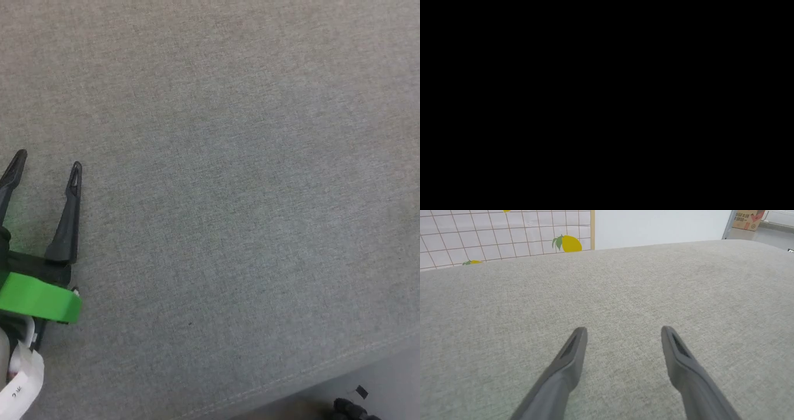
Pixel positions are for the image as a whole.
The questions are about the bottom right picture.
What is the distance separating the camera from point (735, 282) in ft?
0.770

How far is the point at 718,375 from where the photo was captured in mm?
119

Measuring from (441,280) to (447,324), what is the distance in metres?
0.094

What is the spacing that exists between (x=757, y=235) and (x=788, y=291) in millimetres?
2561

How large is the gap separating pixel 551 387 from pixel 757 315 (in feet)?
0.666

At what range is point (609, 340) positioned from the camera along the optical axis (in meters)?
0.142

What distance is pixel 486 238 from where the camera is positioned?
66.4 centimetres

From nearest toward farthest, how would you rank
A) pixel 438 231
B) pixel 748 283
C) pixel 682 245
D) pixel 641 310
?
pixel 641 310
pixel 748 283
pixel 682 245
pixel 438 231

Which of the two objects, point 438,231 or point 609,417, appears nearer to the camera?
point 609,417

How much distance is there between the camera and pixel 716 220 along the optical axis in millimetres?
1303

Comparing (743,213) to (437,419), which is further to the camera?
(743,213)

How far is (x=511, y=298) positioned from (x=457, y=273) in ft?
0.332

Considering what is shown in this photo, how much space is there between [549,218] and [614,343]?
716mm

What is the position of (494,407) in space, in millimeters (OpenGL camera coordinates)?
(-59, -49, -100)

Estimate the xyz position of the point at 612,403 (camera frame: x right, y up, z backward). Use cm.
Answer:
(0.3, -4.9, -10.4)

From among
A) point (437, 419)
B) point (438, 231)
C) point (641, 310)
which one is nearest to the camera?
point (437, 419)

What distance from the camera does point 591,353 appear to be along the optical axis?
0.131 metres

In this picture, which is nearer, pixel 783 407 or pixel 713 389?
pixel 713 389

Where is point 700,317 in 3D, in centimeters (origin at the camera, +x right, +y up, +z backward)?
(8.6, -0.2, -17.0)

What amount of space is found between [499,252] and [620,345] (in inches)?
29.01

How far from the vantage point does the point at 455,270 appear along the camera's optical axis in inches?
9.20

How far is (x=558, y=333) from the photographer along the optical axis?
0.146 m

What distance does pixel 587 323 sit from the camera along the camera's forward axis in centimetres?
15.7
